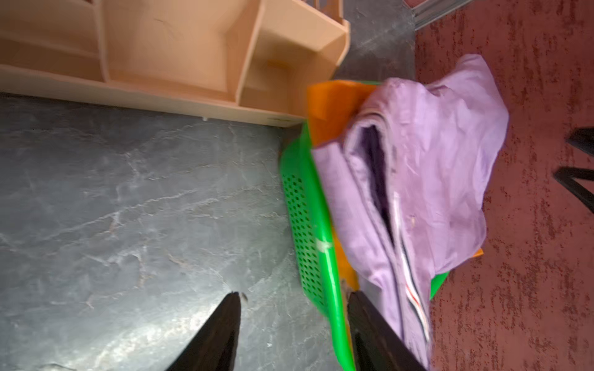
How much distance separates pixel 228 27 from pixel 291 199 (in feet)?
0.517

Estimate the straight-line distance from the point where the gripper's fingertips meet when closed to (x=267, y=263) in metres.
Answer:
0.155

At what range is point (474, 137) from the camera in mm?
295

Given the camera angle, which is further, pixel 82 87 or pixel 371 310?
pixel 82 87

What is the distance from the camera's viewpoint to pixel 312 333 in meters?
0.287

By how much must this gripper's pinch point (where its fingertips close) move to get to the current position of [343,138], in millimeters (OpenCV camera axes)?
(27, -74, 20)

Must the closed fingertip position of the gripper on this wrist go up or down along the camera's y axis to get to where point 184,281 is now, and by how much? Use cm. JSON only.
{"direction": "down", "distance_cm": 3.3}

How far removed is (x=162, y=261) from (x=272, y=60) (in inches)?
8.25

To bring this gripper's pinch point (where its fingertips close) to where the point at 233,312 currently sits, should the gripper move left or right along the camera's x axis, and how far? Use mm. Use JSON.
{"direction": "left", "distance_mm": 25}

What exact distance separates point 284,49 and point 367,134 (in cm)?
13.4

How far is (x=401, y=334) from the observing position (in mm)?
141

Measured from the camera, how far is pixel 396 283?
0.136 meters

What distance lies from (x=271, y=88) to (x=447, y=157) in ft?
0.803

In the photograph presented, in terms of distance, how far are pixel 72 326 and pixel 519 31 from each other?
2.367 feet

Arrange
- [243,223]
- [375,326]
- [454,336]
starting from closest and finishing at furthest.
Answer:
[375,326] < [243,223] < [454,336]

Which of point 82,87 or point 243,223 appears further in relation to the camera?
point 243,223

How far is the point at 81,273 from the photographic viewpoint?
149 mm

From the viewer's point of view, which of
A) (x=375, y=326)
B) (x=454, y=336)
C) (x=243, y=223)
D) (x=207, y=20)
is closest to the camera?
(x=375, y=326)

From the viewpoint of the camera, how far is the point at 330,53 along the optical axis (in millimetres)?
191

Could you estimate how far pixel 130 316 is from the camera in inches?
6.56

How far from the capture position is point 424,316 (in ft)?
0.529

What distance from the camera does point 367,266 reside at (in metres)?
0.134

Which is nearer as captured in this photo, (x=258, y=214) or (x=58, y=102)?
(x=58, y=102)

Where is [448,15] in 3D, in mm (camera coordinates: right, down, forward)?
(350, -359, 473)

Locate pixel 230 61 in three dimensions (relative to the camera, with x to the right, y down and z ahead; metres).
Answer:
(-0.053, -0.094, 0.171)

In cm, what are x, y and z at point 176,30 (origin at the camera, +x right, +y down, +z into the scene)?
(-9.0, -11.0, 15.8)

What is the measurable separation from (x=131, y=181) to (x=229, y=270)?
0.118 meters
